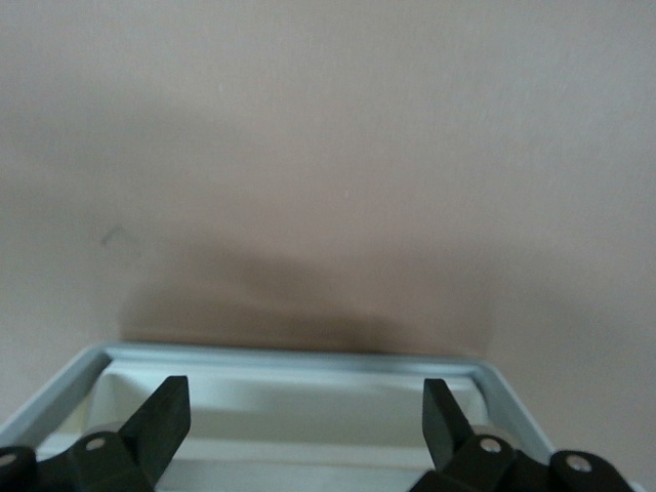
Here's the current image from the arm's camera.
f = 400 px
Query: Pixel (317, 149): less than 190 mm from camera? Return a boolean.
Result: false
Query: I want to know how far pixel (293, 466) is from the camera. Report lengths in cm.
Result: Somewhere near 20.1 cm.
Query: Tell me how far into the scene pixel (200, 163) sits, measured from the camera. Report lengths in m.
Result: About 0.243 m from the camera.
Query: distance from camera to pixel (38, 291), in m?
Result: Close to 0.272 m.
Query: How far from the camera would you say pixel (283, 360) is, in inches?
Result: Close to 10.8 in.
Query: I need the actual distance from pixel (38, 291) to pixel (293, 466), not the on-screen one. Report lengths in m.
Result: Somewhere around 0.213 m.
